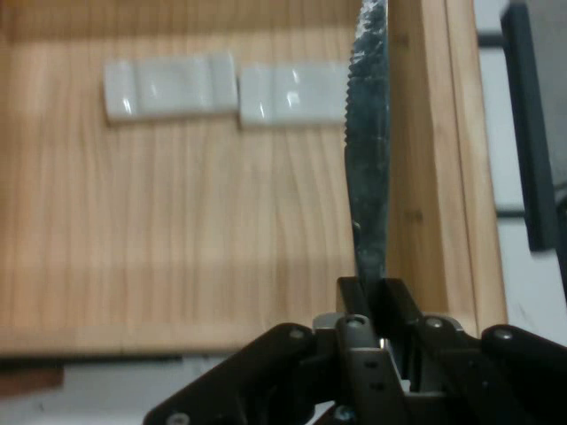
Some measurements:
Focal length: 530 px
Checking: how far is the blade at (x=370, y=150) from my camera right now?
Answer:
Its depth is about 17.8 centimetres.
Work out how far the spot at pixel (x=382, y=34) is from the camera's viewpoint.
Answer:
Estimated at 17.6 centimetres.
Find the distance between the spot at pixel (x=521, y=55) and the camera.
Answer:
Its depth is about 42.0 centimetres.
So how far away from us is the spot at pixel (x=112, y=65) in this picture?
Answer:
Roughly 43.5 centimetres from the viewpoint.
